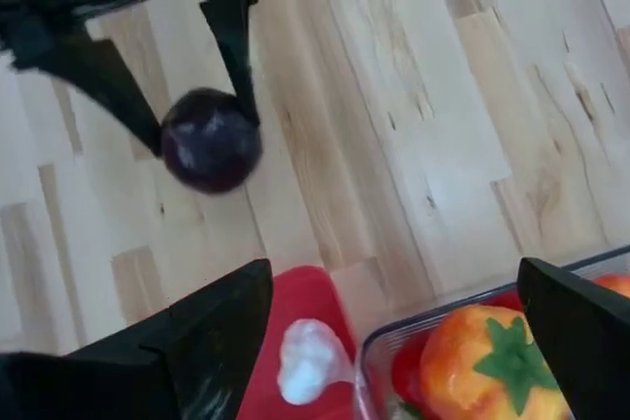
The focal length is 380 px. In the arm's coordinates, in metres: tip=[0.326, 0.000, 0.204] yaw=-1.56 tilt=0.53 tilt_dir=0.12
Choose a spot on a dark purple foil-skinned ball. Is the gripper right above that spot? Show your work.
Dark purple foil-skinned ball: at (211, 145)
Where the gripper would land: (390, 279)
Gap right in the image ≈ -0.104 m
Gap up in the image ≈ 0.077 m
Image right, in the arm's axes = (cos(yaw), sin(yaw)) = (cos(-1.56), sin(-1.56)) = (0.011, -1.000)
Image up, in the arm's axes = (-sin(yaw), cos(yaw)) = (1.000, 0.011)
Move = gap right · image right + gap up · image up = -0.104 · (0.011, -1.000) + 0.077 · (1.000, 0.011) = (0.076, 0.105) m
Goal = tip + move = (0.326, 0.000) + (0.076, 0.105) = (0.402, 0.105) m
Distance to move = √(0.076² + 0.105²) = 0.130 m
Lined up (within 0.02 m)? 0.130 ≥ 0.02, so no
